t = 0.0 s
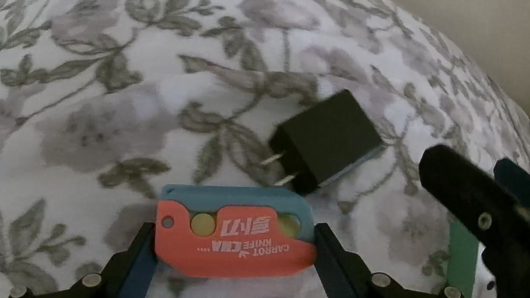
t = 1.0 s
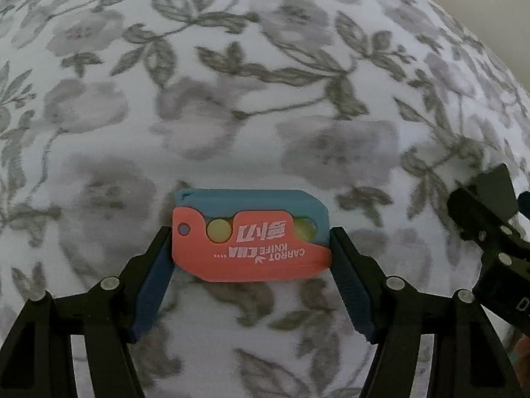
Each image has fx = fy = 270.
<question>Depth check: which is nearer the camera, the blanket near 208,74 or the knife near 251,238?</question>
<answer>the knife</answer>
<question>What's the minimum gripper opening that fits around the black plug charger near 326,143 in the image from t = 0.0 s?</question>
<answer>3.8 centimeters</answer>
